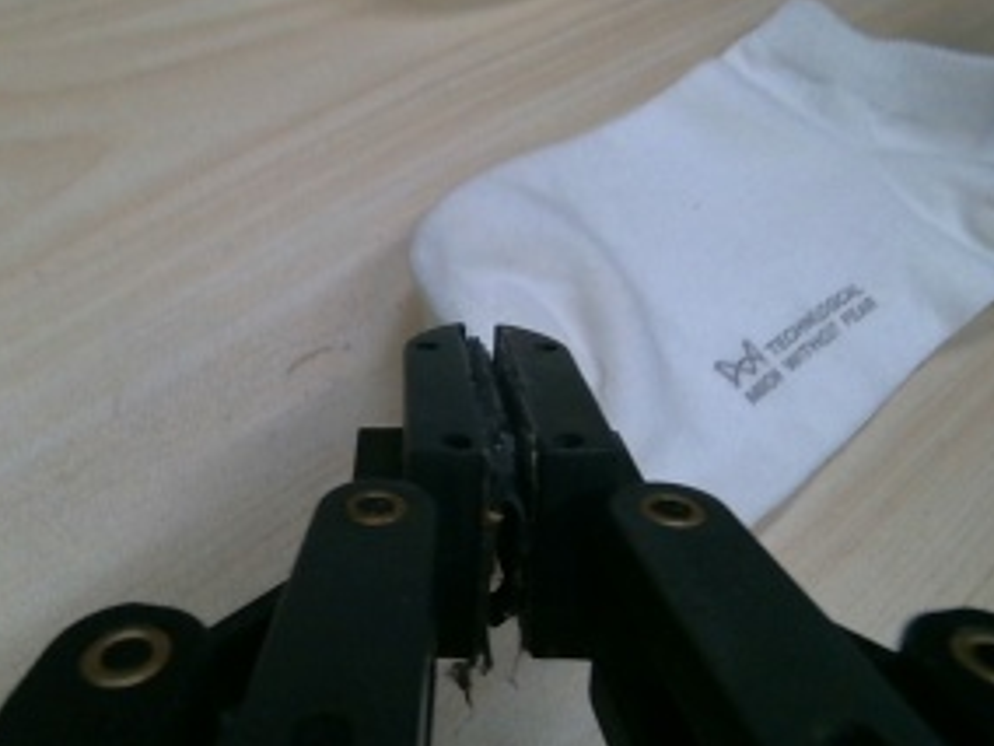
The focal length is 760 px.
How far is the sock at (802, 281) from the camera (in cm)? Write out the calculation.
Real span ≈ 8.3 cm
Opposite edges: (662, 93), (888, 396)
Apparent span = √((888 - 662)² + (396 - 93)²) = 378 px
Distance = focal length × real span / apparent span = 760 × 8.3 / 378 = 16.7 cm
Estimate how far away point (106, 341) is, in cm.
12.7
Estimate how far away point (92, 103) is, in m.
0.15
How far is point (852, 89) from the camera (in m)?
0.19
